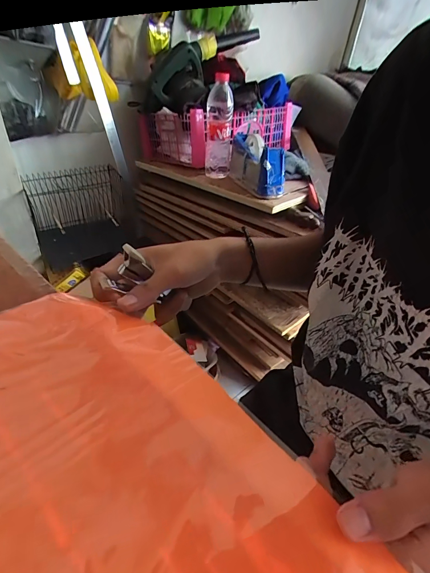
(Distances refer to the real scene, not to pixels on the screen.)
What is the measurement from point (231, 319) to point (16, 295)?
0.790 m

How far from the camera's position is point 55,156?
84.4cm

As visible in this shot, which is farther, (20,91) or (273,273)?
(20,91)

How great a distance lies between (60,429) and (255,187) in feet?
2.053

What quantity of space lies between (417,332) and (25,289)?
0.316 meters

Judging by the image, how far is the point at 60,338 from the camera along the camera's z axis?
0.237 meters

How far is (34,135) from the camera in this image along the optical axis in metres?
0.804

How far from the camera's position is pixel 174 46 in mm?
801

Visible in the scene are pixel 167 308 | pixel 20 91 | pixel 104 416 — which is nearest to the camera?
pixel 104 416

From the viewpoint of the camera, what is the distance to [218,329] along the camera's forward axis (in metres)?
1.066

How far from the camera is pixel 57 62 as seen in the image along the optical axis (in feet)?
2.170

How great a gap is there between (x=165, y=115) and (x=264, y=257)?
2.190 feet

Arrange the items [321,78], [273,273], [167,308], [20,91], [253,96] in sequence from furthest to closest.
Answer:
[321,78] > [253,96] > [20,91] > [273,273] > [167,308]

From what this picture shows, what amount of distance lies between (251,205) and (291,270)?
0.345 m

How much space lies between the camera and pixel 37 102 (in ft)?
2.439

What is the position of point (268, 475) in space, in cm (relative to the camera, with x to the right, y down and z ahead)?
(3.0, 10.7, 17.9)

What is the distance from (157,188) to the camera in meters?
0.951

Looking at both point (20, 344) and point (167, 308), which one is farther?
point (167, 308)

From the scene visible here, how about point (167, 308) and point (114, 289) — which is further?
point (167, 308)

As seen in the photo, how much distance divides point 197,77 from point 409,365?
2.816 feet

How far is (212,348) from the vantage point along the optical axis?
1050 millimetres

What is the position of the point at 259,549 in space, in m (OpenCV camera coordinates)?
(0.021, 0.126, 0.152)

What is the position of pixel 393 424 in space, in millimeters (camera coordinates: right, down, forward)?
(155, 120, 277)
